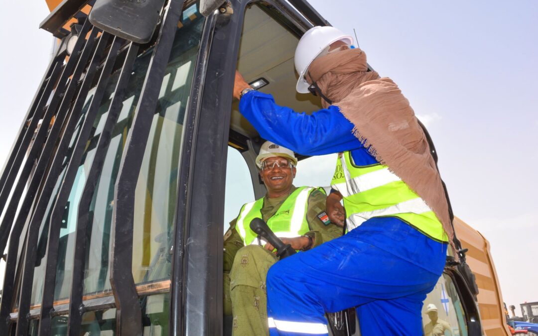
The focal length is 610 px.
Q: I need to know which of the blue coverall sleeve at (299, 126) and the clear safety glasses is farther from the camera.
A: The clear safety glasses
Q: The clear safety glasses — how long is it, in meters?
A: 0.16 m
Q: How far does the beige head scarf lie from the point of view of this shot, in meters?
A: 2.05 m
